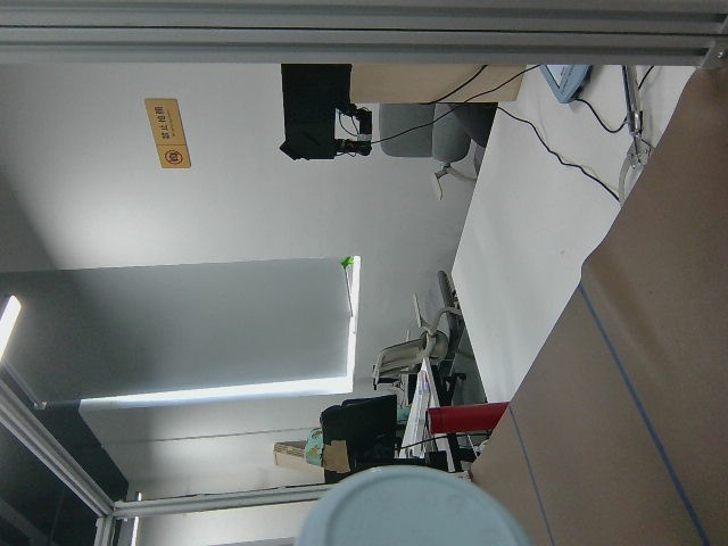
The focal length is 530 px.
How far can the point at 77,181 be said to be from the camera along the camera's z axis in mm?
2821

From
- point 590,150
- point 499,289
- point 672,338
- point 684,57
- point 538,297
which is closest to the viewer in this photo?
point 684,57

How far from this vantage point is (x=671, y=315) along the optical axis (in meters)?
0.60

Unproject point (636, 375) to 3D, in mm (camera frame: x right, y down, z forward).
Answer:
(348, 135, 676)

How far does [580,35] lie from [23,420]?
1.02 meters

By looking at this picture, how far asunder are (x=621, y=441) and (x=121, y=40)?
0.75m

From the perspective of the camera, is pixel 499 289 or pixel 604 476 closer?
pixel 604 476

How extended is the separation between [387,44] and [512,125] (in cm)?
89.0

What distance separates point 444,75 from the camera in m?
1.18

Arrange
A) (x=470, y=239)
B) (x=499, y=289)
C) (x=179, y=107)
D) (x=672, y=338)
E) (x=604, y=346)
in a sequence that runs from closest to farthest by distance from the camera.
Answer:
(x=672, y=338), (x=604, y=346), (x=499, y=289), (x=470, y=239), (x=179, y=107)

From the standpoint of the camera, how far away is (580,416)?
820mm

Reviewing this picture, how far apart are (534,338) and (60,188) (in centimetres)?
267.7

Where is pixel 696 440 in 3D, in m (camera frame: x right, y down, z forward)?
(0.364, 0.186, 0.575)

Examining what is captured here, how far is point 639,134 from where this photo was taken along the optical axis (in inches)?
30.54

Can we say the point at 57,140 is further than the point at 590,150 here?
Yes

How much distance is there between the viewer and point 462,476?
1.38m

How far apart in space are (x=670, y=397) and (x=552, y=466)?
1.211 feet

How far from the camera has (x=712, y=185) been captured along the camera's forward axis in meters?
0.53

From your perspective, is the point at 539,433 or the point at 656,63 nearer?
the point at 656,63

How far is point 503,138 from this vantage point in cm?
132.7

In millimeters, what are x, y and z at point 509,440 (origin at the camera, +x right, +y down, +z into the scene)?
(305, 360, 1118)

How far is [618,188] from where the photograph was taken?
86.0cm

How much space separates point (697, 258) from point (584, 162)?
444mm
